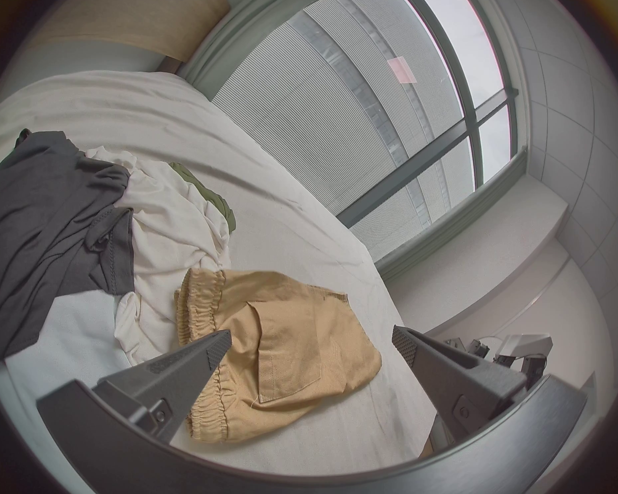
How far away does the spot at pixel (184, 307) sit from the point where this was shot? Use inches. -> About 4.8 inches from the camera.
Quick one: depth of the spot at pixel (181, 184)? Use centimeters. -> Its depth is about 22.4 centimeters.
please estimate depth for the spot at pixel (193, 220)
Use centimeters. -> 18.8 centimeters, roughly.
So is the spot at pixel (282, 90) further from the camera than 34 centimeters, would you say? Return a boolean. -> true
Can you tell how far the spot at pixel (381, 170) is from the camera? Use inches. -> Depth: 51.4 inches.
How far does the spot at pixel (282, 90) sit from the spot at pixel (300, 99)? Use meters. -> Looks like 0.126 meters.
